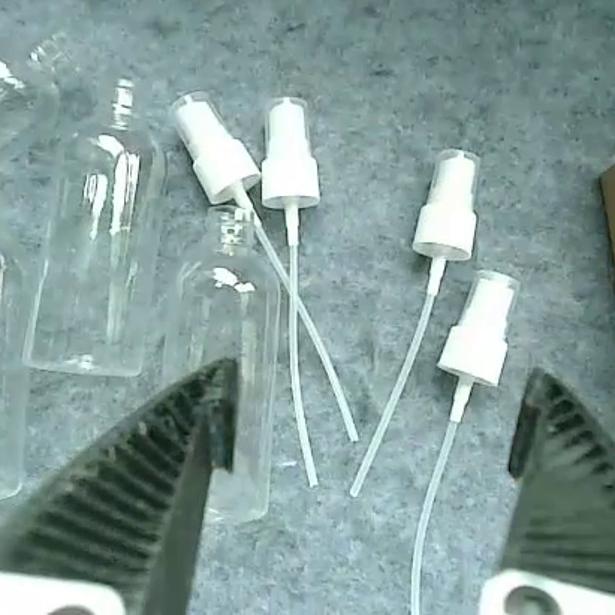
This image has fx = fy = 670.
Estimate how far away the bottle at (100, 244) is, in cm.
27.3
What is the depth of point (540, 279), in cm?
27.3
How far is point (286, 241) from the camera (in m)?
0.274
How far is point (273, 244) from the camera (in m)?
0.273
